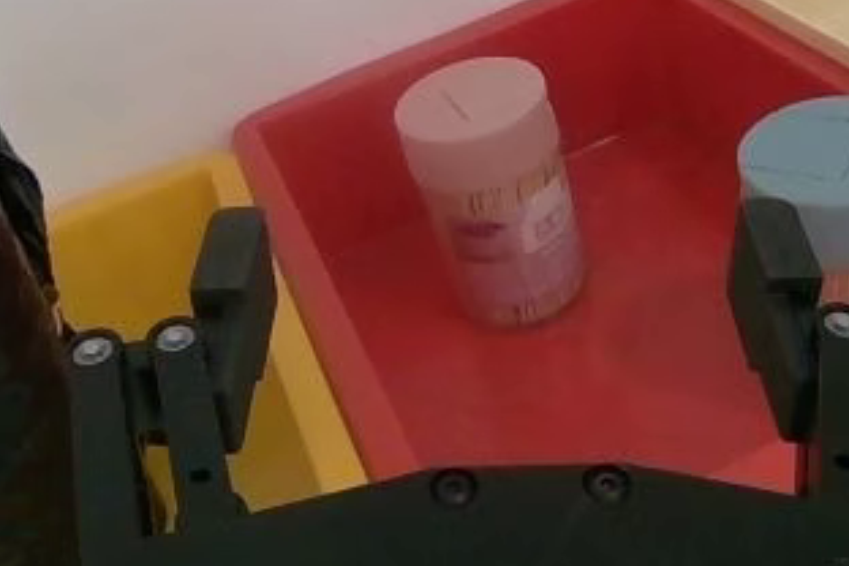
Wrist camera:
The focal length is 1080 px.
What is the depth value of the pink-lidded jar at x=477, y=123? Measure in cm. 33.5 centimetres
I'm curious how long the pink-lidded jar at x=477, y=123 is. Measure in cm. 9.2 centimetres
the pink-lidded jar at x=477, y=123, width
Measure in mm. 45 millimetres
